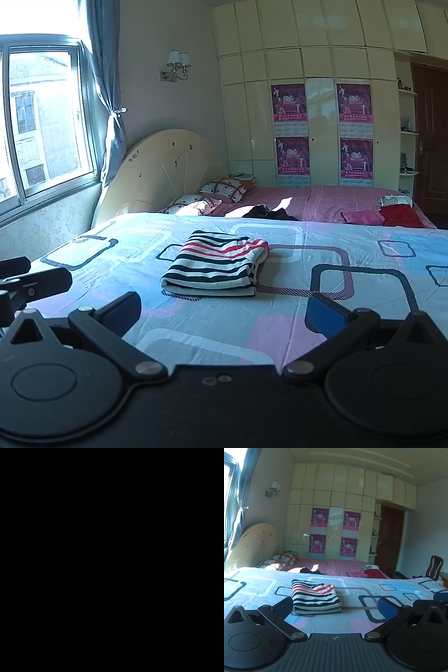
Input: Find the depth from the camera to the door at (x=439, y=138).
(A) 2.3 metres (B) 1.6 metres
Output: (A)
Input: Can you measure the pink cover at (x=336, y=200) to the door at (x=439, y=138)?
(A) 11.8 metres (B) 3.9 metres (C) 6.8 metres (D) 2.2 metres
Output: (D)
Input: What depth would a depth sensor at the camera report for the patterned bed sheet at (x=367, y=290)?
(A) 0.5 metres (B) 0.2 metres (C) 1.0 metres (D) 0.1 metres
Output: (A)
